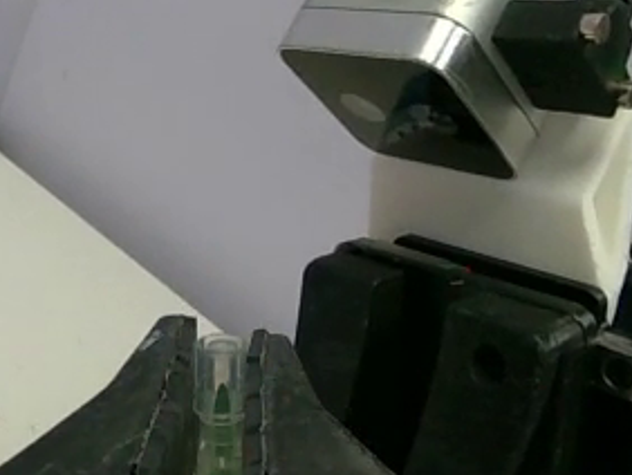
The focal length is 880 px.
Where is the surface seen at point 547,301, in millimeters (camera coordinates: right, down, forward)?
(41, 11, 158)

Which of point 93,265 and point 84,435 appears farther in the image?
point 93,265

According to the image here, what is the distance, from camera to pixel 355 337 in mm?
173

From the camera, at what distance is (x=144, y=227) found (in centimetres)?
90.6

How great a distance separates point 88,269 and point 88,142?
0.186m

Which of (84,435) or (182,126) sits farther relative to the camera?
(182,126)

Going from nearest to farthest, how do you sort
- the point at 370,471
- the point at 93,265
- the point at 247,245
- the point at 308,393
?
the point at 370,471, the point at 308,393, the point at 93,265, the point at 247,245

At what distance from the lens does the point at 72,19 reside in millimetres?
889

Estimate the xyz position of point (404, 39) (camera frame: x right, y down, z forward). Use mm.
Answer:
(15, -33, 150)

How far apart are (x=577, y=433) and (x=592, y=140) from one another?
0.173ft

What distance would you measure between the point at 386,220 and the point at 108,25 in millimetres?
746

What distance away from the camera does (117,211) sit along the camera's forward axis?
3.004 ft

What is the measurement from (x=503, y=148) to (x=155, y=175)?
0.752m

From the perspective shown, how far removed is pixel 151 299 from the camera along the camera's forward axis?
0.799 meters

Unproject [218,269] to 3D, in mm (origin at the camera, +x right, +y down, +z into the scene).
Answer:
(-99, 33, 881)

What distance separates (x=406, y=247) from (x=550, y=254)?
0.030m

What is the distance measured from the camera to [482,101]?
156 mm

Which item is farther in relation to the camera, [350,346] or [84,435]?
[350,346]

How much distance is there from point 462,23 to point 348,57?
0.020 metres

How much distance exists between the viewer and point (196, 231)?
0.882 m

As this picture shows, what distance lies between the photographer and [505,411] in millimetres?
151

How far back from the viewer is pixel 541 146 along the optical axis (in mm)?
168

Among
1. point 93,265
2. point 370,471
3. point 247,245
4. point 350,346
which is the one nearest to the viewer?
point 370,471
